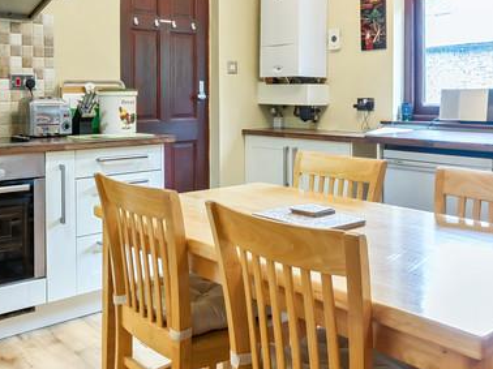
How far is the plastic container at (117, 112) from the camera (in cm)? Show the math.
Edges: (117, 89), (117, 135)
Physical size: about 27.3 cm
Apparent size = 135 - 89 = 46 px
Focal length: about 570 px
Distance = focal length * physical size / apparent size = 570 * 27.3 / 46 = 338.3 cm
